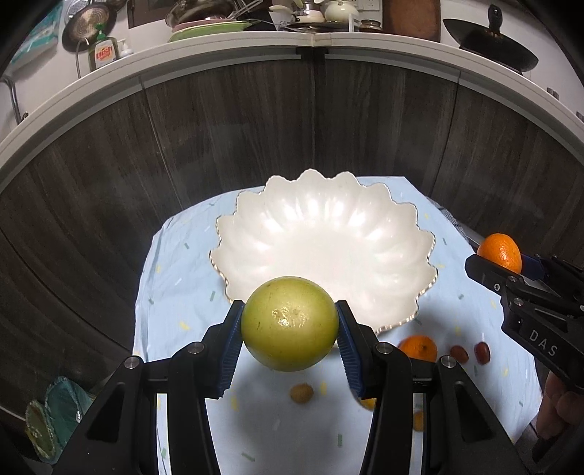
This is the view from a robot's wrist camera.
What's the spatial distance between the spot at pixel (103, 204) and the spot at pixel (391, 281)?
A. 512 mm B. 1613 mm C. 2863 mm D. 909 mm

A

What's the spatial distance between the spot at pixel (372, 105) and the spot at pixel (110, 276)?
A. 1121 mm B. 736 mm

B

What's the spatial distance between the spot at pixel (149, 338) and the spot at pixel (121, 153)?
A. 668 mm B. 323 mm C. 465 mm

B

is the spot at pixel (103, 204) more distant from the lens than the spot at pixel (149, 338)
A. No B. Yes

B

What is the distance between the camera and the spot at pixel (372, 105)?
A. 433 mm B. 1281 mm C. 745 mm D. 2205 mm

A

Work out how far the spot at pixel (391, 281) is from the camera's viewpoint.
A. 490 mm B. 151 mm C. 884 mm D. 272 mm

D

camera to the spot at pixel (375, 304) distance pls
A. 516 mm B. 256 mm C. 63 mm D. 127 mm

B

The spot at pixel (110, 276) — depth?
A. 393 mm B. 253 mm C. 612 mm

A

